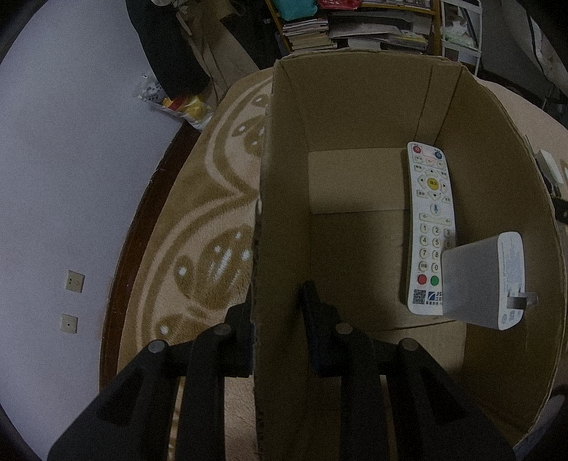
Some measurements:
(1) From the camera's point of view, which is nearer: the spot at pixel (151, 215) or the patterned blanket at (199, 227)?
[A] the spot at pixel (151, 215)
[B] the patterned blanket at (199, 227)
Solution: B
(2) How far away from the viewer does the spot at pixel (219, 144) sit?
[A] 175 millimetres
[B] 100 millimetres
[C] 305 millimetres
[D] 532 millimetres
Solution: C
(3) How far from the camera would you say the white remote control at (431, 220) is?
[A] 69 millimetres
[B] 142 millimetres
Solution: B
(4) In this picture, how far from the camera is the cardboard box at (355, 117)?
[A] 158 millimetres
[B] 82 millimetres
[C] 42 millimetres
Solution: A
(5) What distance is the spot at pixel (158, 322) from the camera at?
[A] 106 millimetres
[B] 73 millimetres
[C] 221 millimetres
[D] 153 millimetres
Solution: C
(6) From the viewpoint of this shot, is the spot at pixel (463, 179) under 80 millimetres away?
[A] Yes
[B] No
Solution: B
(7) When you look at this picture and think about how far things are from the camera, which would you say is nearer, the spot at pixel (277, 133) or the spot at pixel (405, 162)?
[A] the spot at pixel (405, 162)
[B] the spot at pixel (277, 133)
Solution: B
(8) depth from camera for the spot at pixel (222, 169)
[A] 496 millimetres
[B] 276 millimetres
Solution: B
